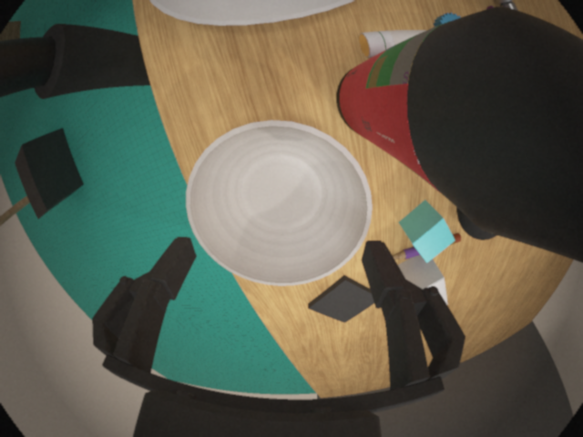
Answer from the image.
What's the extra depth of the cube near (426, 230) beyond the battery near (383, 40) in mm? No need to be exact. Just about 54mm.
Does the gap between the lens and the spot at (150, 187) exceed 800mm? Yes.
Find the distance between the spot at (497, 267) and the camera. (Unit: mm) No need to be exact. It's 212mm away.
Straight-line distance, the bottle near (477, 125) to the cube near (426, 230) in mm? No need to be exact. Around 148mm, point to point.
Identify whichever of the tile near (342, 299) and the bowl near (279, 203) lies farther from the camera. The tile is more distant.
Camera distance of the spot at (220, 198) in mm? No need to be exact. Close to 156mm.
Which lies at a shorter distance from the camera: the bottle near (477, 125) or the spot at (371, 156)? That's the bottle near (477, 125).
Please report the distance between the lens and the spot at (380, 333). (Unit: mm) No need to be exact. Estimated at 283mm.
